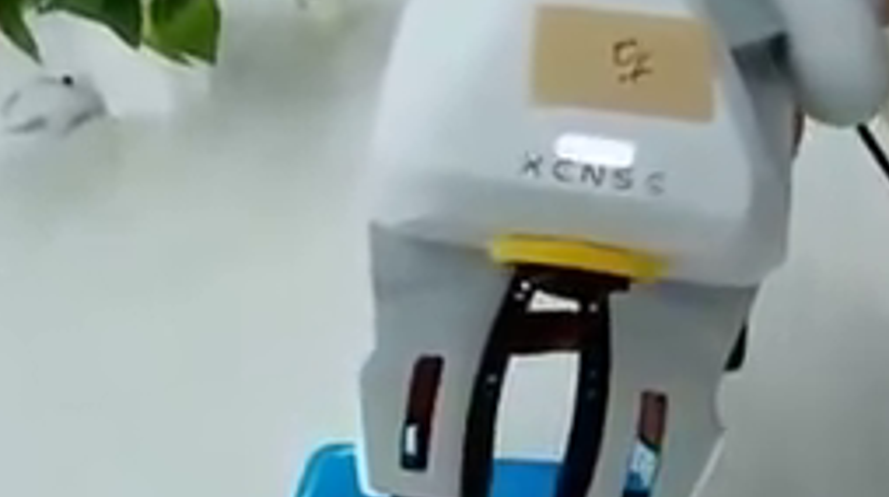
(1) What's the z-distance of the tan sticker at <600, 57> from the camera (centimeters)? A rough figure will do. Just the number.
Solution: 10
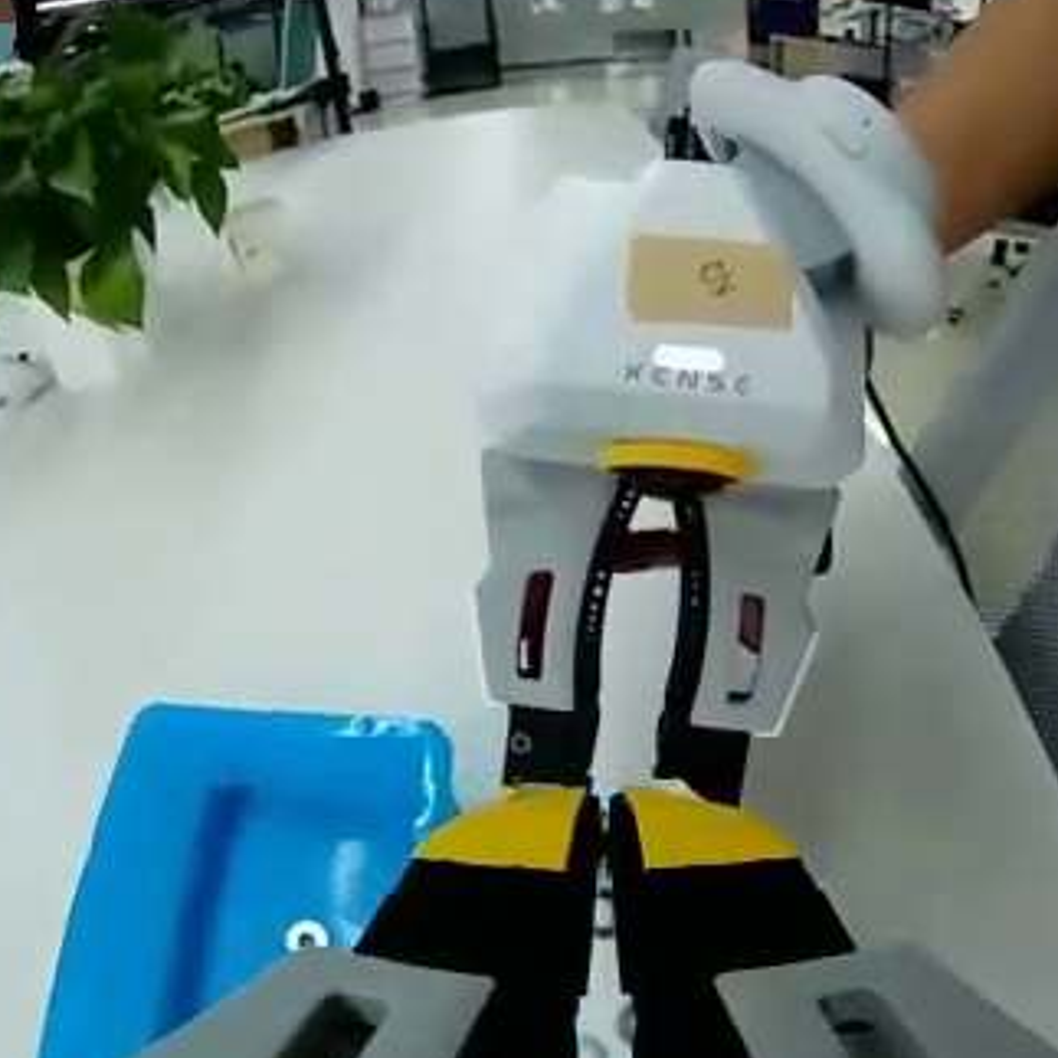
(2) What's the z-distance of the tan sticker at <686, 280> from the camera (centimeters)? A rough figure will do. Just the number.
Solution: 10
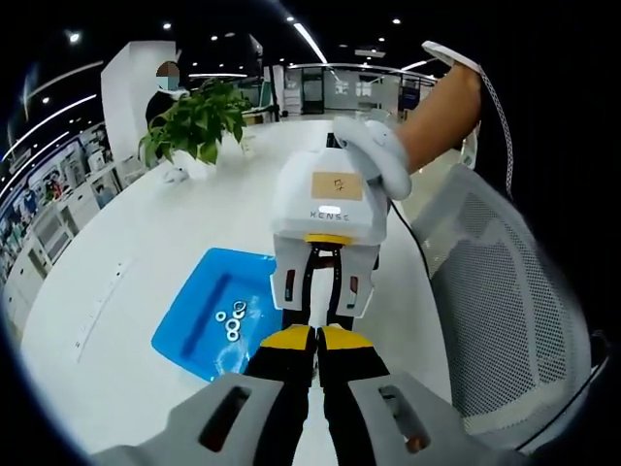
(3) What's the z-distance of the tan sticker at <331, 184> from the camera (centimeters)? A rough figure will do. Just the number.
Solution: 10
